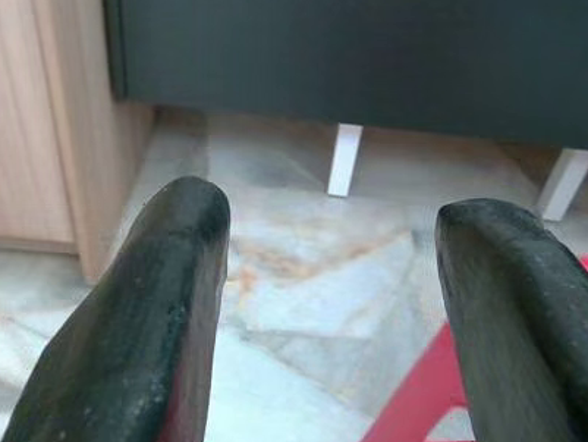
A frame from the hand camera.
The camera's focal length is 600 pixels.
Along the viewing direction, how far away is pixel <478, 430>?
About 9.0 centimetres.
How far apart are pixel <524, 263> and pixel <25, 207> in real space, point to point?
About 78.1 centimetres.
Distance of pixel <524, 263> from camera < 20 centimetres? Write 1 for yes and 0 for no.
1
